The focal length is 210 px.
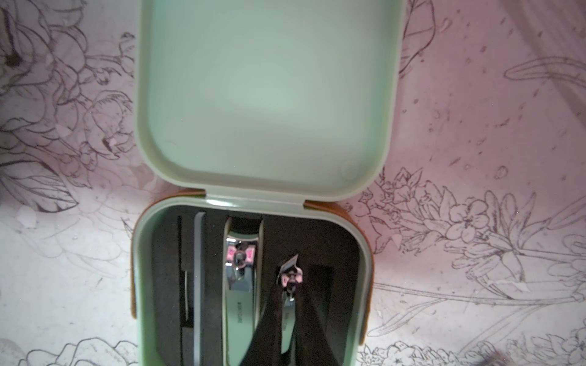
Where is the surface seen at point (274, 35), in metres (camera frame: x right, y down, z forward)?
(-0.006, -0.060, 0.092)

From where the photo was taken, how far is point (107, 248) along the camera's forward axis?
0.114 meters

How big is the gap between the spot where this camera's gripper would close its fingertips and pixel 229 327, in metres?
0.038

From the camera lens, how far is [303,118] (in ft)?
0.315

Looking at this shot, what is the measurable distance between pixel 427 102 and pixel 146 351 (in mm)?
187

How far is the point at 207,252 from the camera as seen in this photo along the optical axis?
0.325 ft

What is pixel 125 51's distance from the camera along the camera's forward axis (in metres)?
0.097

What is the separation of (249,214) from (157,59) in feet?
0.261

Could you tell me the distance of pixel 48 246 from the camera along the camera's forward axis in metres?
0.115

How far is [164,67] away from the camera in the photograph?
9.5 centimetres

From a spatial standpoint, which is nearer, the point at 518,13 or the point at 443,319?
the point at 518,13

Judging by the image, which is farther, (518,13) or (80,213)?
(80,213)

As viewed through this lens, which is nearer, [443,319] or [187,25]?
[187,25]

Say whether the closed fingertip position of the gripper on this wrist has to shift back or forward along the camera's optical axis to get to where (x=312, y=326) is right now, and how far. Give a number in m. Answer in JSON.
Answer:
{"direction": "back", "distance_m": 0.025}

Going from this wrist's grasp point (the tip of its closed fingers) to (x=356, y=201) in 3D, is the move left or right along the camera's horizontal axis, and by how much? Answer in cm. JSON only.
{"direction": "right", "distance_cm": 3.4}

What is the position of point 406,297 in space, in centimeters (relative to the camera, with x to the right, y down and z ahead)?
(6.6, 6.2, 11.4)

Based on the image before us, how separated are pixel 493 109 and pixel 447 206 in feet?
0.154

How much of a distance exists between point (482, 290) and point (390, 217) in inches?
2.61

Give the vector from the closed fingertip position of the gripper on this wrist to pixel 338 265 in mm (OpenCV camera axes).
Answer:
(24, -10, 7)

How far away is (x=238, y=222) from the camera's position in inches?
3.82

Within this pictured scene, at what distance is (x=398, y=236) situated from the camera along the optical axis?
108 mm

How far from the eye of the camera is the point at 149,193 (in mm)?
108

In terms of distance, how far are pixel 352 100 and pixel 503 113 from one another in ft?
0.238

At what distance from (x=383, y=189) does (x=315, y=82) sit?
60mm

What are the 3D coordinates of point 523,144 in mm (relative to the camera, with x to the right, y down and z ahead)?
(114, -15, 99)
